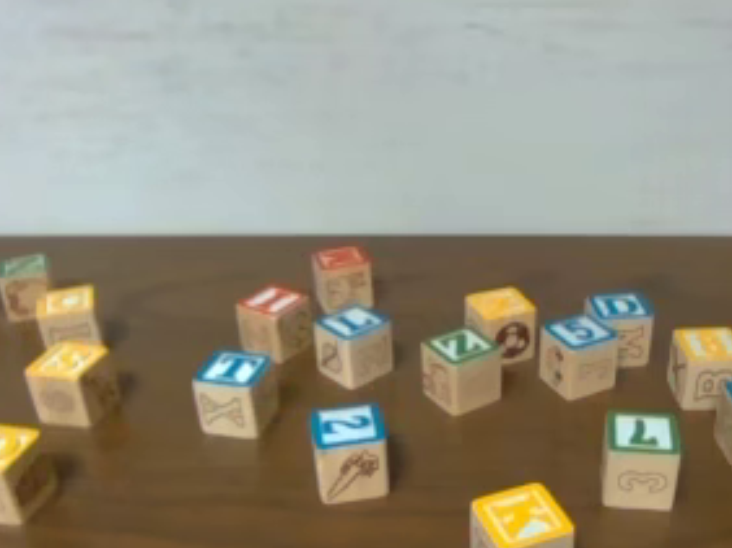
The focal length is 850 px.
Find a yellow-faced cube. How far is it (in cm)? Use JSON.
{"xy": [707, 349], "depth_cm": 41.6}
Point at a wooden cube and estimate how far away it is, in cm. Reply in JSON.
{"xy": [523, 533], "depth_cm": 30.4}
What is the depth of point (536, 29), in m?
0.54
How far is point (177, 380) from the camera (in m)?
0.45
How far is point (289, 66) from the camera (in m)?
0.56
